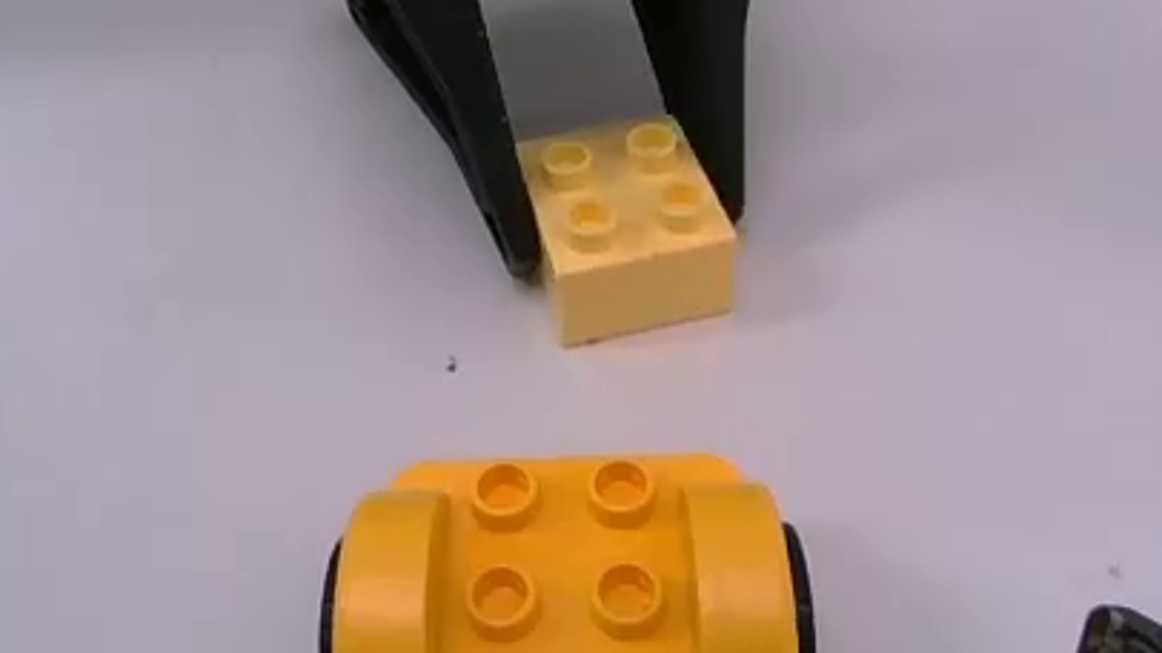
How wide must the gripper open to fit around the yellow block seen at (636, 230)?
3.2 centimeters
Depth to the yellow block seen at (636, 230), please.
19.5 centimeters
